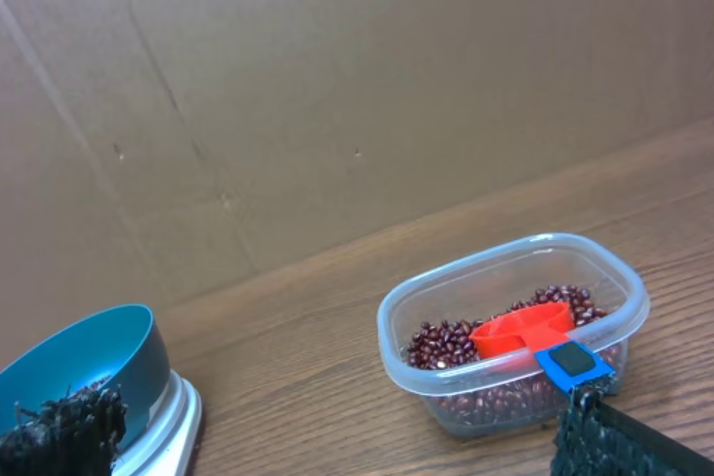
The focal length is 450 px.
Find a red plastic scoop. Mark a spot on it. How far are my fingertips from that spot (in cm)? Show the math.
Where the fingertips would meet: at (342, 415), depth ≈ 9.5 cm
Red plastic scoop: at (534, 327), depth ≈ 26.7 cm
Ahead = object depth - fingertip depth = 26.7 - 9.5 = 17.2 cm
Right of the fingertips ≈ 11.3 cm
Down from the fingertips ≈ 1.1 cm
Distance = √(ahead² + right² + down²) = √(17.2² + 11.3² + 1.1²) = 20.6 cm
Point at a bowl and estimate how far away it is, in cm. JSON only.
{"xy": [110, 346], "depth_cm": 44.1}
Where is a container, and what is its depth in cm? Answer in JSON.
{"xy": [494, 395], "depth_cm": 25.6}
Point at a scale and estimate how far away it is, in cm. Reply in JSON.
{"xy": [149, 472], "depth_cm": 33.8}
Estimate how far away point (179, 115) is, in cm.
56.5
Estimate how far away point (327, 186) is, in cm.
60.2
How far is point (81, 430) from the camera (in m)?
0.080
